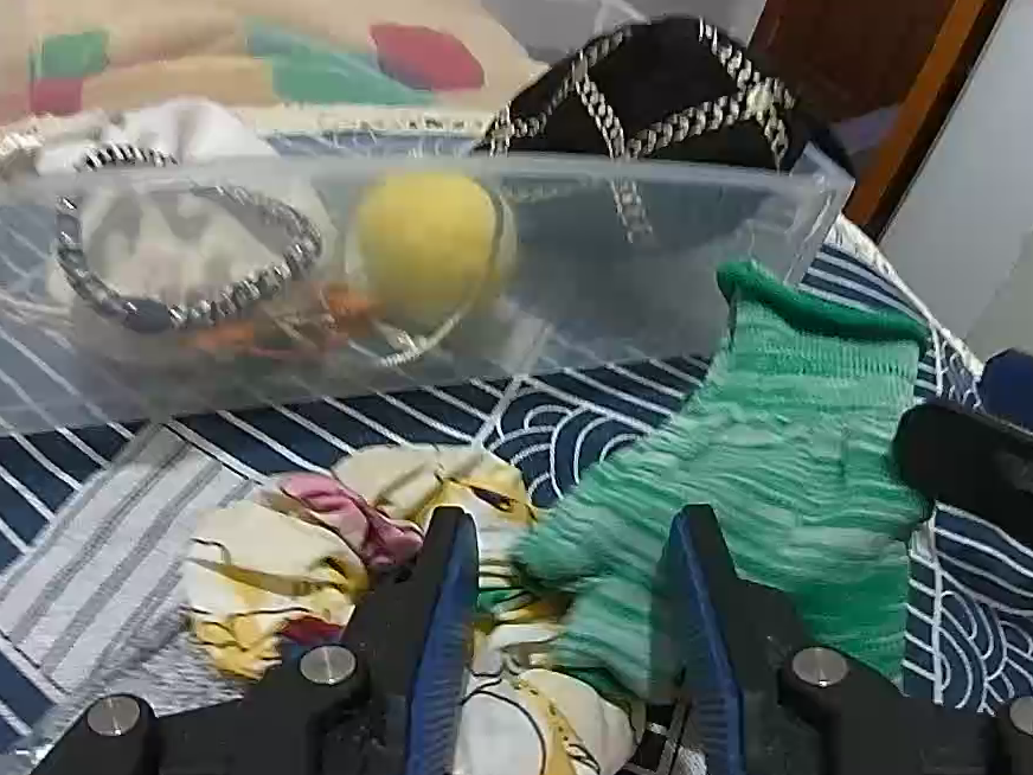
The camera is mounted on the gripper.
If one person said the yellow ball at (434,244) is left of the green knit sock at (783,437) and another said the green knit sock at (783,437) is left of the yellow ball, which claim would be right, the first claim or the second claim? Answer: the first claim
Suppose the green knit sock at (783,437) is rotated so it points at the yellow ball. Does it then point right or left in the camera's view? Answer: left
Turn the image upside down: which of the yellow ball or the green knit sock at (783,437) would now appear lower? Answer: the yellow ball
